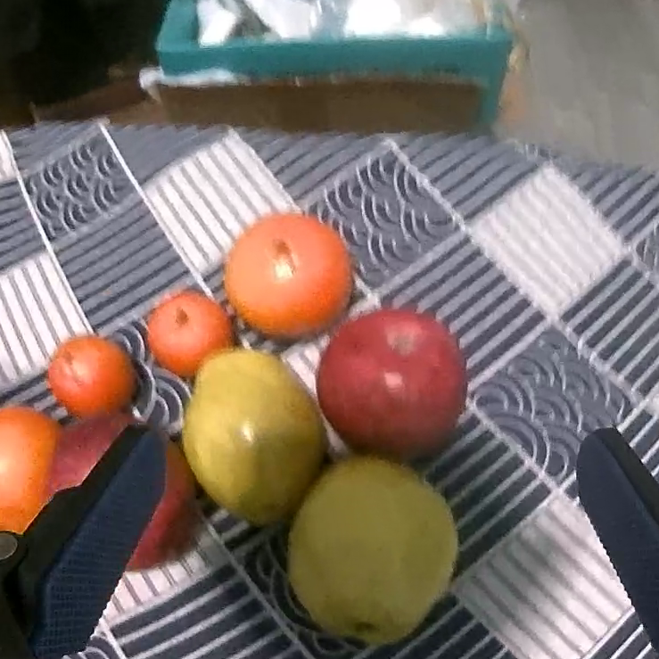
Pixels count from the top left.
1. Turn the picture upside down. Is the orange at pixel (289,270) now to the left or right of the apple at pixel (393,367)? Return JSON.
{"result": "right"}
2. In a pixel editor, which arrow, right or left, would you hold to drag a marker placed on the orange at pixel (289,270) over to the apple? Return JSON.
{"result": "right"}
